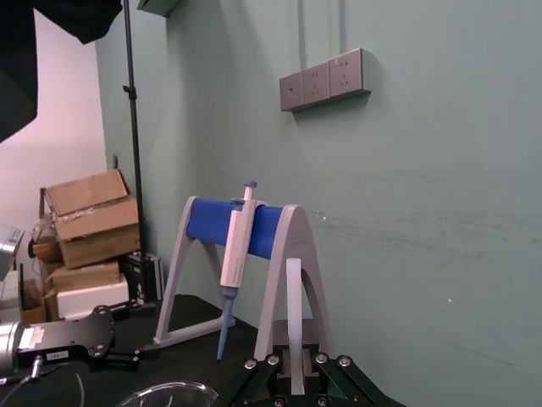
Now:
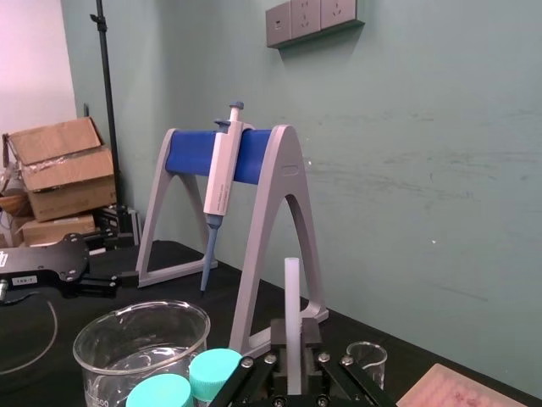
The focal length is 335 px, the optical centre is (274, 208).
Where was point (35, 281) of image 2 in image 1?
[66, 355]
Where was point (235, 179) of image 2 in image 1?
[249, 252]
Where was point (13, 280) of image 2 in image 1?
[48, 355]
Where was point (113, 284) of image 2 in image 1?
[136, 359]
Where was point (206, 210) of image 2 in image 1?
[222, 283]
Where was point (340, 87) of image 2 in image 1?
[351, 148]
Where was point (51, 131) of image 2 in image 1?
[83, 183]
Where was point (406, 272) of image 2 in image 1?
[424, 330]
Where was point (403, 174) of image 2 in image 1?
[415, 232]
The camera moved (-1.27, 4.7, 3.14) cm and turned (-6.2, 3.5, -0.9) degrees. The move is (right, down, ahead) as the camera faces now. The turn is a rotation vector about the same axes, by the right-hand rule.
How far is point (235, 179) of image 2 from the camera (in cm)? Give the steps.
Match in image 1: (249, 252)
Lens distortion: small
With the camera's turn undone = (249, 252) rotated by (6.2, -3.5, 0.9) degrees = (228, 215)
Shift in y = 215 - 179 = 36 px
Pixels from centre = 215 - 208 = 7 px
Depth = (focal length * move down - pixels from centre * move ahead) / shift = (335 * 4.7 - 7 * 3.14) / 36 = (1574.5 - 21.98) / 36 = 1552.52 / 36 = 43.1 cm
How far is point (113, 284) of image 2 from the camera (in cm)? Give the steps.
Match in image 1: (136, 359)
Lens distortion: small
With the camera's turn undone = (136, 359) rotated by (6.2, -3.5, 0.9) degrees = (116, 318)
Shift in y = 318 - 284 = 34 px
Pixels from centre = 318 - 208 = 110 px
Depth = (focal length * move down - pixels from centre * move ahead) / shift = (335 * 4.7 - 110 * 3.14) / 34 = (1574.5 - 345.4) / 34 = 1229.1 / 34 = 36.1 cm
